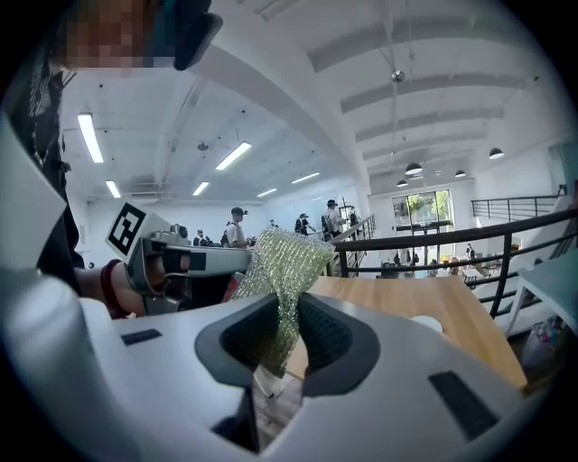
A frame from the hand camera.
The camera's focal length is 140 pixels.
Seen from the camera, the spot at pixel x=255, y=226 lies at a depth of 6.2 meters.
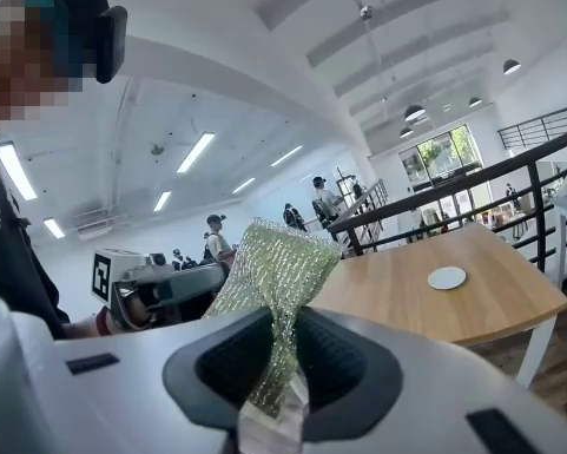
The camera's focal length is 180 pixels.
Seen from the camera, the spot at pixel x=177, y=117 lies at a depth of 2.5 meters.
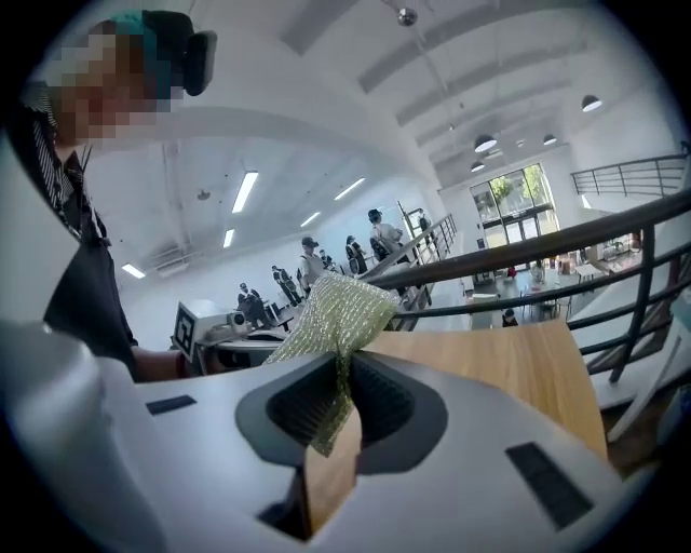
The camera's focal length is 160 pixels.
Seen from the camera, the spot at pixel x=204, y=294 lies at a depth of 4.0 meters.
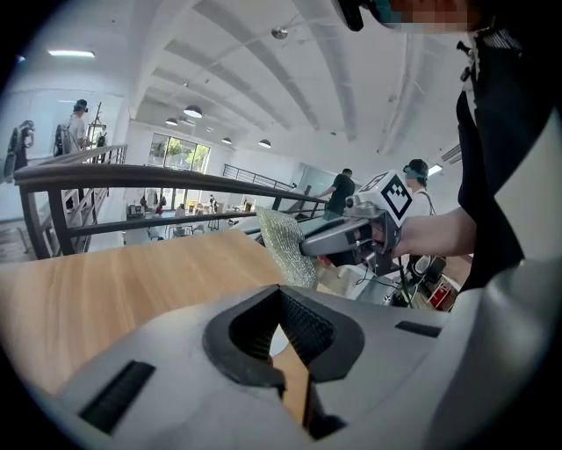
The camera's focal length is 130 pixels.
Seen from the camera, the spot at pixel x=279, y=116 lies at a depth of 4.4 meters.
